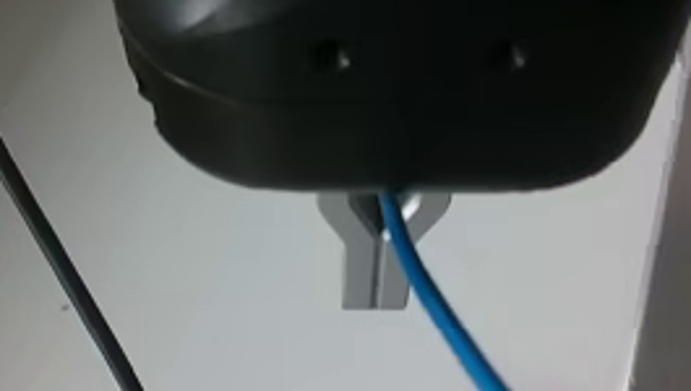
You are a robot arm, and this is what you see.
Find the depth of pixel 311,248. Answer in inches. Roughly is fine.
13
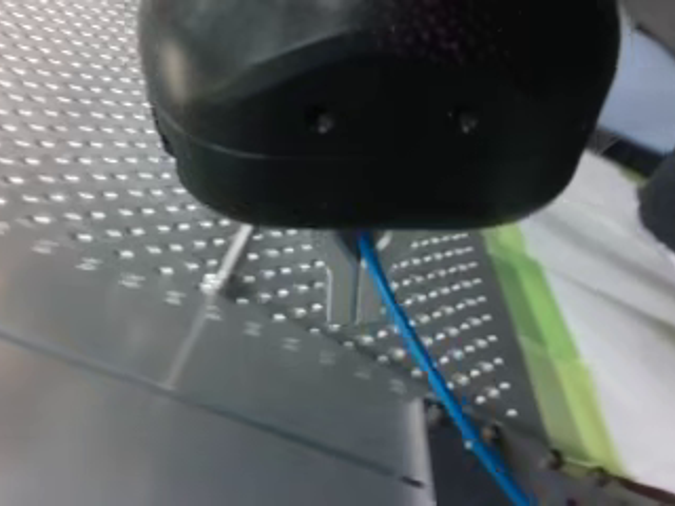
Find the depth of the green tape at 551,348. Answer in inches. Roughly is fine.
17
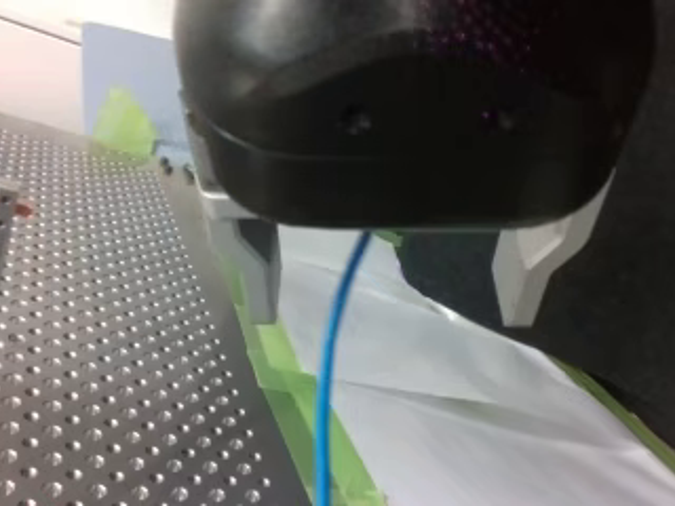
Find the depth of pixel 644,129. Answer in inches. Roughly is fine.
28
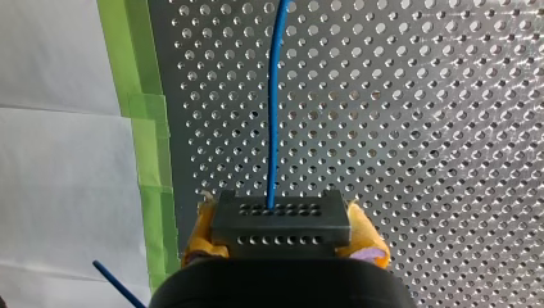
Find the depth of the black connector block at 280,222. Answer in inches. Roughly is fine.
4
